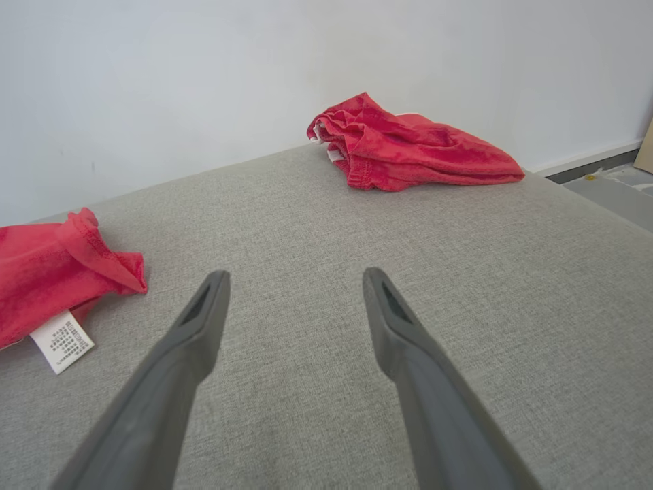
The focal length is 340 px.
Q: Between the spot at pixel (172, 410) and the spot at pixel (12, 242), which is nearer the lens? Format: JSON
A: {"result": "spot at pixel (172, 410)"}
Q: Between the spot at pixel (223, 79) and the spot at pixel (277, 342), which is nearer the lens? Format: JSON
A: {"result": "spot at pixel (277, 342)"}
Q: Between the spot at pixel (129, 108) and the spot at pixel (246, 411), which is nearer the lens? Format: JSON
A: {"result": "spot at pixel (246, 411)"}
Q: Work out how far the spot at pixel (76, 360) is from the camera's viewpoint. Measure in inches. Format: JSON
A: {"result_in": 7.2}
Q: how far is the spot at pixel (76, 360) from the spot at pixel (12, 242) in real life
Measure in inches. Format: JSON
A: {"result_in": 4.3}
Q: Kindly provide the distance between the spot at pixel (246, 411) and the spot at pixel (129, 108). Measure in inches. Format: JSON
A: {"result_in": 21.1}
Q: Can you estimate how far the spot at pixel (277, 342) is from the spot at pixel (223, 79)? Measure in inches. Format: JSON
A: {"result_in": 19.5}
